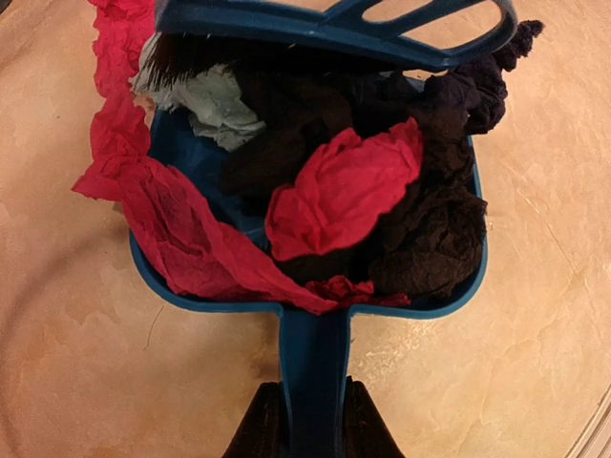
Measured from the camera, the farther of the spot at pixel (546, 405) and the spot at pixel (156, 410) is the spot at pixel (546, 405).
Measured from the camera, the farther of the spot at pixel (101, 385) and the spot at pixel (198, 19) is the spot at pixel (101, 385).
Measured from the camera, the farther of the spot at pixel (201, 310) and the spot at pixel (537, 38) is the spot at pixel (537, 38).
